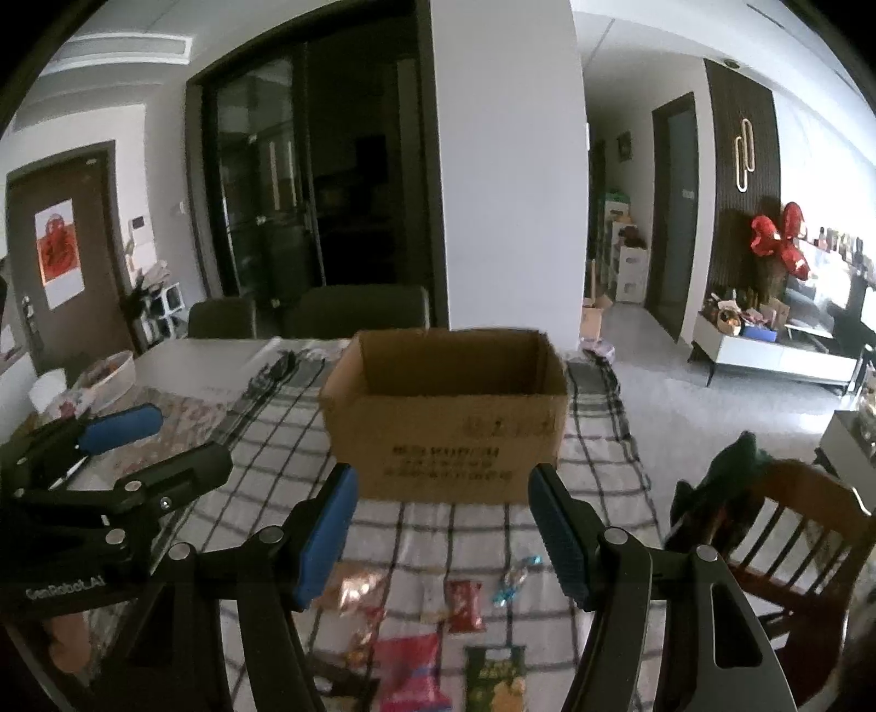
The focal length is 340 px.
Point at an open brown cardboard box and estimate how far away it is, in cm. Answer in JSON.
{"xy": [444, 422], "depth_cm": 29.4}
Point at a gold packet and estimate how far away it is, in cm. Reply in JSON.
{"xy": [356, 589], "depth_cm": 24.5}
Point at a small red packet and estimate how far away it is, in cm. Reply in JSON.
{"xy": [464, 603], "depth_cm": 24.3}
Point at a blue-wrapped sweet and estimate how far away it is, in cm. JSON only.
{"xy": [512, 581], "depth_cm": 27.0}
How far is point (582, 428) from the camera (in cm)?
46.1
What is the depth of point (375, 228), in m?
1.54
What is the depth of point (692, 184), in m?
1.80
